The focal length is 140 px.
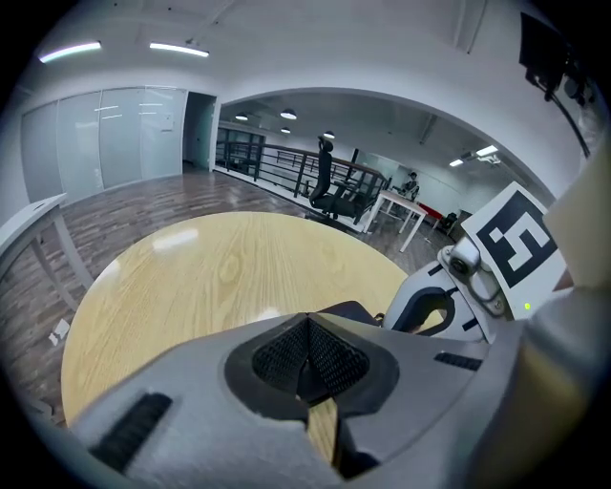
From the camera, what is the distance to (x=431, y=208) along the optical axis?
407.6 centimetres

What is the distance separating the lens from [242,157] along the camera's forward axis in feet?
11.735

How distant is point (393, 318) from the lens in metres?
0.129

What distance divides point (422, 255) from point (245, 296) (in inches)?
122.83

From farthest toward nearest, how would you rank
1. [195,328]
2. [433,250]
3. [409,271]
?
[433,250]
[409,271]
[195,328]

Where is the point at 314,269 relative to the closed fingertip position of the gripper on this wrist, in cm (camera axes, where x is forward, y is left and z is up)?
(13.2, -0.6, 0.8)

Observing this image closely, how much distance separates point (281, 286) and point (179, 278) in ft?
0.464

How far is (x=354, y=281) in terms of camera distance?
24.2 cm

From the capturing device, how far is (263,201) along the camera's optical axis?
241.1 centimetres

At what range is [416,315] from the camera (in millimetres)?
128

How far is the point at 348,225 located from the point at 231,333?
2286 millimetres

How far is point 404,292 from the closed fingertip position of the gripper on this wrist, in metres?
0.104

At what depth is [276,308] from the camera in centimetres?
16.6

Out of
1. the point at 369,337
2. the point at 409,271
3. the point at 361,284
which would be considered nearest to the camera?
the point at 369,337

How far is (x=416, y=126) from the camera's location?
9.683 ft

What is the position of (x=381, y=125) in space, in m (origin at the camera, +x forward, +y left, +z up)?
(3.311, -2.247, 3.515)

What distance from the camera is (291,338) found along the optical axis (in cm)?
7.9

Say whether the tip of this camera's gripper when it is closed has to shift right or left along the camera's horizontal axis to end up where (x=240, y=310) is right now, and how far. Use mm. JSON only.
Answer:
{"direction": "left", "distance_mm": 84}

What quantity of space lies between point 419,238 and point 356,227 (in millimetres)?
2294

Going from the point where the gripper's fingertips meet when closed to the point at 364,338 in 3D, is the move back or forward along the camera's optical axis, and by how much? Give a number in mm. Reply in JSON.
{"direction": "back", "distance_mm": 47}

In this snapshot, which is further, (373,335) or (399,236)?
(399,236)

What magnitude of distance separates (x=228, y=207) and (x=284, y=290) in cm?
215.8

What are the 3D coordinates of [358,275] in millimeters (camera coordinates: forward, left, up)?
(258, -98, -61)

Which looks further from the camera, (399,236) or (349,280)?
(399,236)

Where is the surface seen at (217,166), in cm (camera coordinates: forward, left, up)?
(382.3, 280.5, 241.4)

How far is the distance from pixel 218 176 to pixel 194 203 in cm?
205.8

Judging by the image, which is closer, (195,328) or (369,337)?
(369,337)
